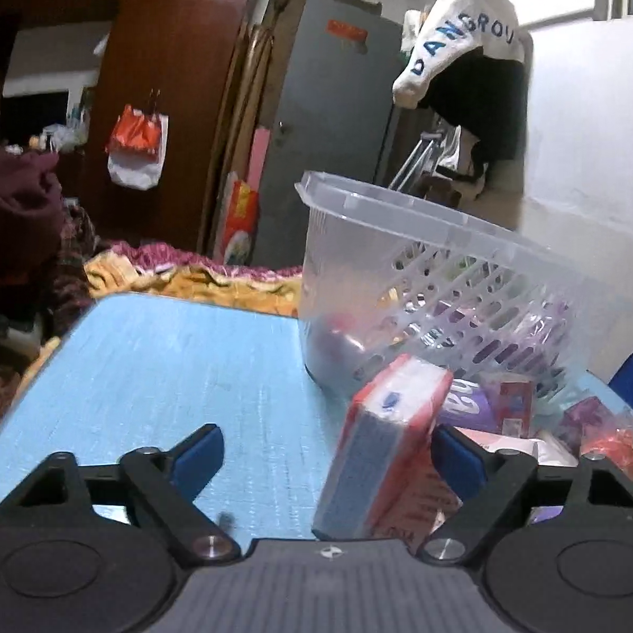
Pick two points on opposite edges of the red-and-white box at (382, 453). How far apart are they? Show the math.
Actual size ≈ 2.7 cm
Edge pixels: (340, 436), (408, 463)
Apparent size = sqrt((408 - 340)^2 + (463 - 436)^2) = 73 px
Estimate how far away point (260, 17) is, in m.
2.039
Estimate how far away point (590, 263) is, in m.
0.868
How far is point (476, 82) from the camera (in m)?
1.042
